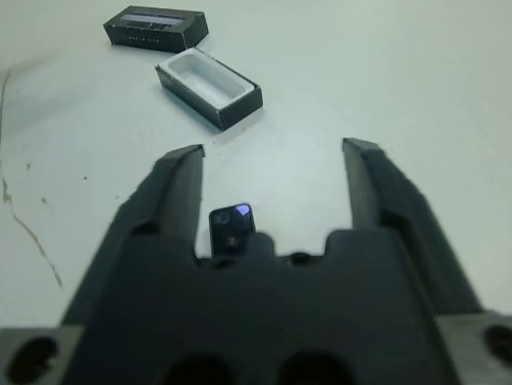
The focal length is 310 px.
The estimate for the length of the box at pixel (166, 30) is 5 inches.
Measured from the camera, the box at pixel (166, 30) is 14 inches away.
